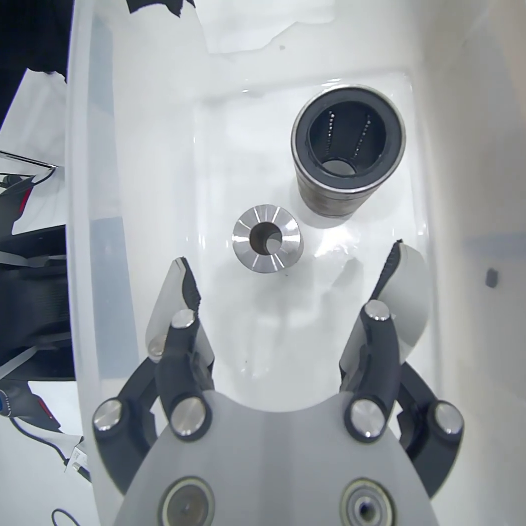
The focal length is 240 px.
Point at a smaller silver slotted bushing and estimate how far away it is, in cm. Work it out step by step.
Location: (267, 236)
Endpoints: (254, 206), (278, 270)
Apparent span = √((278 - 254)² + (270 - 206)²) = 68 px
Real span ≈ 3.7 cm
Depth = focal length × real span / apparent span = 240 × 3.7 / 68 = 13.1 cm
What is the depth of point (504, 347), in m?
0.106
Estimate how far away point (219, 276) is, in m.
0.184
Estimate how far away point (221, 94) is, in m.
0.182
